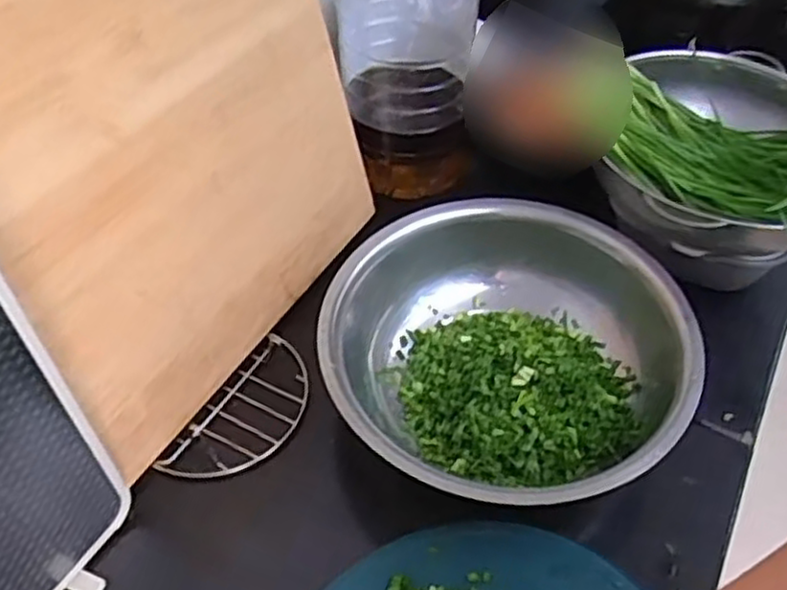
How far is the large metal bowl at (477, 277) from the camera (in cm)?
71.2
